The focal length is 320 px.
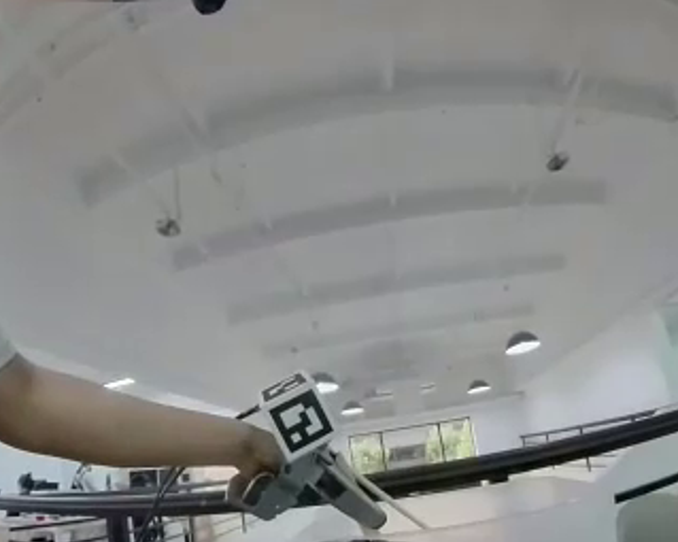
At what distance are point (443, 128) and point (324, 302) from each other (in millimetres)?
2912

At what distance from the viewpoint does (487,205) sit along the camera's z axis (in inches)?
146.86

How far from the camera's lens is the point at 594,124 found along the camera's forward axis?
270.7 cm

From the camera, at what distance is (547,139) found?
2945mm

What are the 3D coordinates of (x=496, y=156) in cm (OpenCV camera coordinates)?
(155.3, -125.4, 318.7)

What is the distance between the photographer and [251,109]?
2.650 m

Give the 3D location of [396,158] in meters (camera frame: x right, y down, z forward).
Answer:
(0.536, -1.117, 3.223)

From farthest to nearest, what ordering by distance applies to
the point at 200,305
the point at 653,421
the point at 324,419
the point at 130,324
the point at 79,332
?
the point at 200,305, the point at 130,324, the point at 79,332, the point at 653,421, the point at 324,419

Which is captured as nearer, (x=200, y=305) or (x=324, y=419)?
(x=324, y=419)

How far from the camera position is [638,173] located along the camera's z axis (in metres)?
3.086

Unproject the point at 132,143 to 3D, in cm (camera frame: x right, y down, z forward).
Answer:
(-173.7, -117.7, 264.8)

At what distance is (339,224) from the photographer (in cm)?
391.8

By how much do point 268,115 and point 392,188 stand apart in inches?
57.09

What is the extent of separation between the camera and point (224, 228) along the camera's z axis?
3737mm

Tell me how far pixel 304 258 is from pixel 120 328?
2308 millimetres

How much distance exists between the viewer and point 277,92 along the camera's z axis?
100.97 inches

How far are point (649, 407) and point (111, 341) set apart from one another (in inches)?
258.16

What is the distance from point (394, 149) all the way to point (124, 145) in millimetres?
2371

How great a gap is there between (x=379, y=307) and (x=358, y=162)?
8.247 feet

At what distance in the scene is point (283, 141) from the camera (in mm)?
2973

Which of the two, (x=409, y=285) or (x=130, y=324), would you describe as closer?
(x=130, y=324)

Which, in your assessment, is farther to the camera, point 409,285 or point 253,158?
point 409,285

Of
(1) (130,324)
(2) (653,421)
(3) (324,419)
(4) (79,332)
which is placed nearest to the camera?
(3) (324,419)
